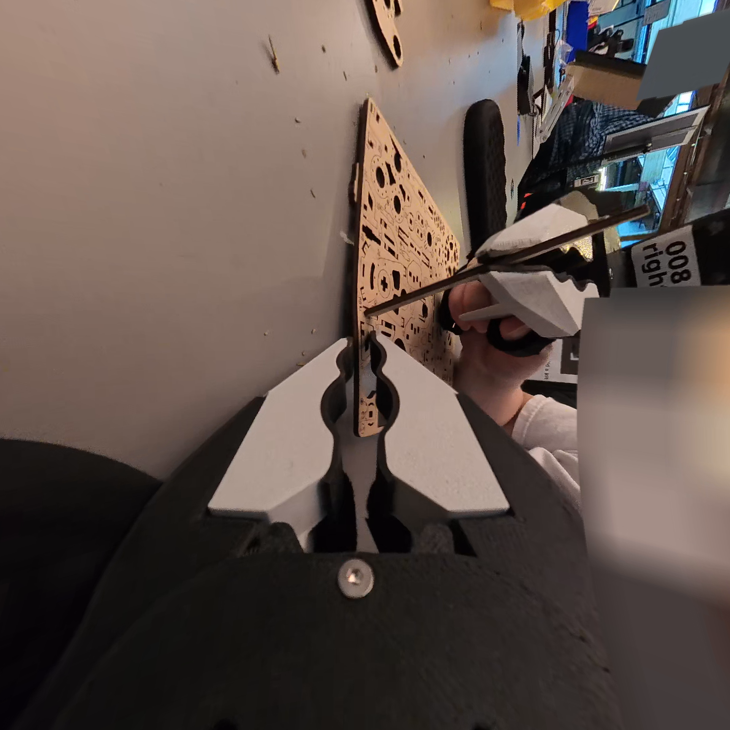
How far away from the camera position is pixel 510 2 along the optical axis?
1.147 feet

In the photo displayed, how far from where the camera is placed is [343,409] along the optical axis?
11.1cm

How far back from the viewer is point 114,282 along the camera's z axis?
7.3 centimetres

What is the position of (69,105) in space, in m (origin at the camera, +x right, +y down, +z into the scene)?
(-0.062, -0.055, 0.064)

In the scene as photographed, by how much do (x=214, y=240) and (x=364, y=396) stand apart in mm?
96

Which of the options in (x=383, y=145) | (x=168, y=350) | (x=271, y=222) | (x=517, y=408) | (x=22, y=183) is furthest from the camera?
(x=517, y=408)

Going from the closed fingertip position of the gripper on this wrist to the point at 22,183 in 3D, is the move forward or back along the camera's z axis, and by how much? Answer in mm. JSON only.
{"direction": "back", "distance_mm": 93}

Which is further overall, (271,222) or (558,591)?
(271,222)

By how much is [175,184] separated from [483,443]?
4.22 inches

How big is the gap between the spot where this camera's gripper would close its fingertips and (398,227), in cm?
7.6

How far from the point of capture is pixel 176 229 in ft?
0.276

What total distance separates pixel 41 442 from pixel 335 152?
0.145m

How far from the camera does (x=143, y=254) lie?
0.078 m

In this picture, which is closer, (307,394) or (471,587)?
(471,587)

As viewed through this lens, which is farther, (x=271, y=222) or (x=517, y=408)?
(x=517, y=408)

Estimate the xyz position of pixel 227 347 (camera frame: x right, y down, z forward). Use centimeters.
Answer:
(-4.5, -0.6, 10.0)

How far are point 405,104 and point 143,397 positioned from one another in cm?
22.1

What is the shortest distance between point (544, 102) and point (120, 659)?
1.659m

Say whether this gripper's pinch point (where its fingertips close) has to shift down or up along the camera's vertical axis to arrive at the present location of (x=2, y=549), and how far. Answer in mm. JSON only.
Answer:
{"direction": "down", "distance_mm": 45}

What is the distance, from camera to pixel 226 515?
64 millimetres

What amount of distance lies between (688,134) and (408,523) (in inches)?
83.02

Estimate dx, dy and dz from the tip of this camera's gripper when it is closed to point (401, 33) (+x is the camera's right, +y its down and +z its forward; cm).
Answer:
(2.2, -18.3, 2.9)

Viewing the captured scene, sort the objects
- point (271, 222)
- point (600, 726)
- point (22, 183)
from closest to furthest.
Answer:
point (600, 726) < point (22, 183) < point (271, 222)

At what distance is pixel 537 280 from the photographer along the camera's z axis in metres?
0.119

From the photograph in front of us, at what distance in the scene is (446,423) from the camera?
8.5 cm

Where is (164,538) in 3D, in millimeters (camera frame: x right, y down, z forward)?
(-39, 34, 60)

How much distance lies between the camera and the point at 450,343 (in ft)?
0.962
